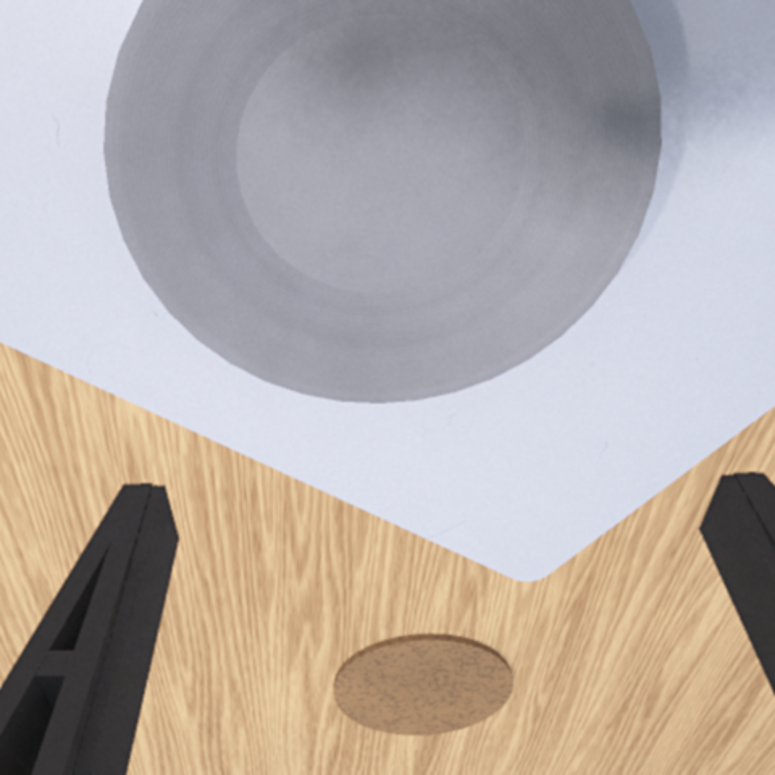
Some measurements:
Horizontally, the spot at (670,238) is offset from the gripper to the right.
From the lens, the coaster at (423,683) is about 41.1 centimetres away.
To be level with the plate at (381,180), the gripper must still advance 14.9 centimetres.
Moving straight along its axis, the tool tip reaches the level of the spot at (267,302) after 14.2 centimetres.
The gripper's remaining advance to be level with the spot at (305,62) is 15.0 centimetres.
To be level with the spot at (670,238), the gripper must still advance 15.4 centimetres.
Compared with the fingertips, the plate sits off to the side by 0.3 centimetres to the left.
